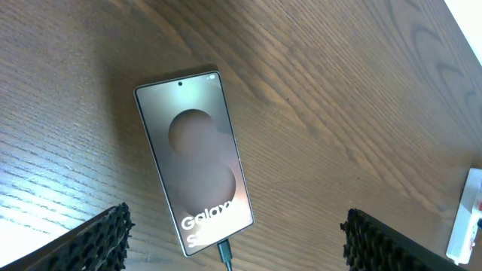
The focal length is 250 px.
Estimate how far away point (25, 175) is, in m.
0.172
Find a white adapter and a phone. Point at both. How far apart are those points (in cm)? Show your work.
White adapter: at (469, 213), depth ~ 52.4 cm
Phone: at (181, 102), depth ~ 21.3 cm
Difference across the image ~ 57.7 cm
Depth difference = 52.4 - 21.3 = 31.1 cm
Total distance = sqrt(difference across the image**2 + depth difference**2) = sqrt(57.7**2 + 31.1**2) = 65.5 cm
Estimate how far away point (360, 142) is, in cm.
35.3
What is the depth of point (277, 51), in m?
0.270
